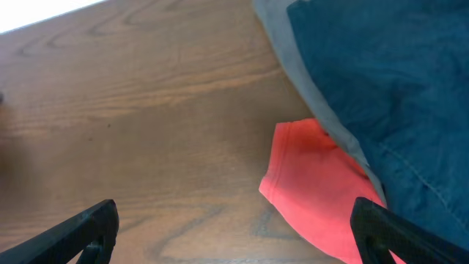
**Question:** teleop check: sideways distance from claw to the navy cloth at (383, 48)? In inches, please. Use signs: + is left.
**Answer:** -7.4

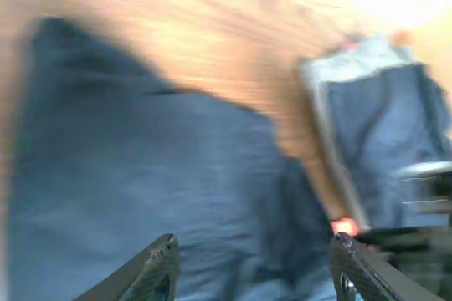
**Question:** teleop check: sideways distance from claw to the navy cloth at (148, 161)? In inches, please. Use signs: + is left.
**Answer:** 4.0

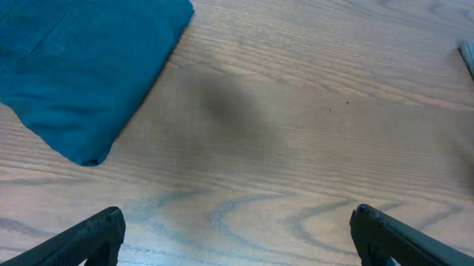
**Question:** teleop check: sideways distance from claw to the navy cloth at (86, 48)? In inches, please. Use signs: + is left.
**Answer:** 8.3

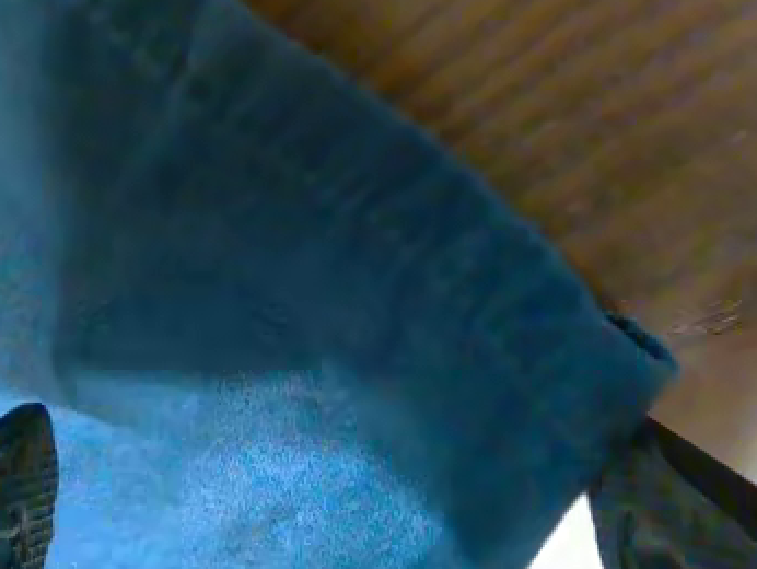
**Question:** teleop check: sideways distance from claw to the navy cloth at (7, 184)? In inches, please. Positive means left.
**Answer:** 1.9

